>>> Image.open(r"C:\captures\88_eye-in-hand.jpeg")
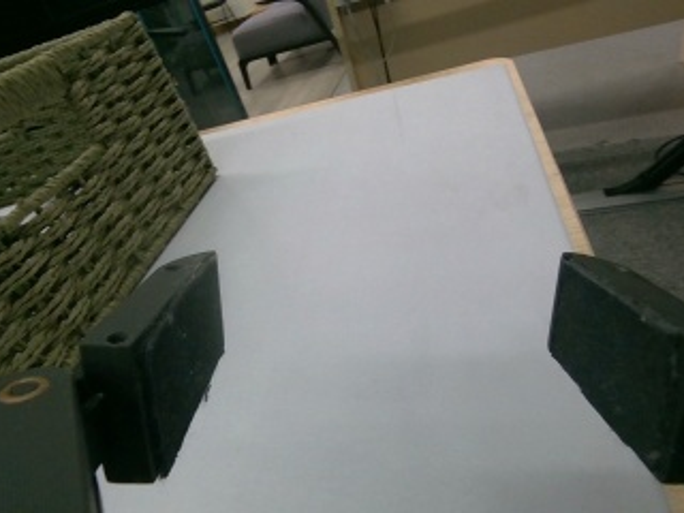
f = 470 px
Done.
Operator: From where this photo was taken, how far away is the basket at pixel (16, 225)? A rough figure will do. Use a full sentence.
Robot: The basket at pixel (16, 225) lies at roughly 0.21m from the camera.
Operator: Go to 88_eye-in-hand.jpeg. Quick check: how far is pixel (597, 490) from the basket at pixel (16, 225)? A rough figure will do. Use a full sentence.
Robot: distance from pixel (597, 490) to the basket at pixel (16, 225) is roughly 0.24m
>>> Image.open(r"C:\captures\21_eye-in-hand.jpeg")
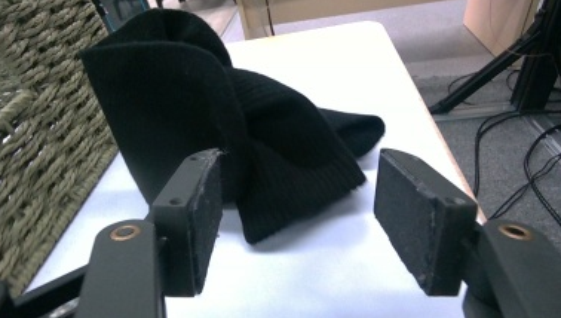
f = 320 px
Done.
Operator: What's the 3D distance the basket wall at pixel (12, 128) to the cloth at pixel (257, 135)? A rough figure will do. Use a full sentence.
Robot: The vector from the basket wall at pixel (12, 128) to the cloth at pixel (257, 135) has a length of 0.13m.
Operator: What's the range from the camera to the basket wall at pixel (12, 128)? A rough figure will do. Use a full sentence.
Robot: In camera coordinates, the basket wall at pixel (12, 128) has a depth of 0.16m.
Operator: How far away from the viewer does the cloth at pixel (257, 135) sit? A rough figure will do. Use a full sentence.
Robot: The cloth at pixel (257, 135) appears at a camera distance of 0.16m.
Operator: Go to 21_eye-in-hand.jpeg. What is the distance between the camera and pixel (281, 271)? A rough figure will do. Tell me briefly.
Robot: The camera sees pixel (281, 271) at a depth of 0.15m.
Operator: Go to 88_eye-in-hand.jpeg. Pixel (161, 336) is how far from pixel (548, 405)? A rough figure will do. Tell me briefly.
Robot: The distance from pixel (548, 405) to pixel (161, 336) is 0.12m.
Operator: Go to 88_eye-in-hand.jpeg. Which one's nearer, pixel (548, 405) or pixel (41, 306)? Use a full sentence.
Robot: Of the two, pixel (548, 405) and pixel (41, 306), the one nearest the camera is pixel (548, 405).
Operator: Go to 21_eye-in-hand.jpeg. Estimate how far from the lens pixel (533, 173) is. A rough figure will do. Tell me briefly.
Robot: Pixel (533, 173) appears at a camera distance of 0.98m.
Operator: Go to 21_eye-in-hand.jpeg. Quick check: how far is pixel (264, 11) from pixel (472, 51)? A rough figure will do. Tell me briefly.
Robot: Between pixel (264, 11) and pixel (472, 51), the distance is 1.02m.
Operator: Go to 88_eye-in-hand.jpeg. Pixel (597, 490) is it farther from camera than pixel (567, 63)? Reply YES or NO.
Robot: NO
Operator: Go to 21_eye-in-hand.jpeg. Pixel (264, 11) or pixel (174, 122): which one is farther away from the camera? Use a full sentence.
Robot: Depth comparison of pixel (264, 11) and pixel (174, 122): the farther is pixel (264, 11).
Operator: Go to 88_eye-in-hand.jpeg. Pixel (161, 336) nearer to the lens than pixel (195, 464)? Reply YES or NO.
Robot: YES
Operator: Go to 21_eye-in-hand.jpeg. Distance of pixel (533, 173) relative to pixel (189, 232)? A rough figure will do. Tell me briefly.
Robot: Pixel (189, 232) and pixel (533, 173) are 1.19m apart.
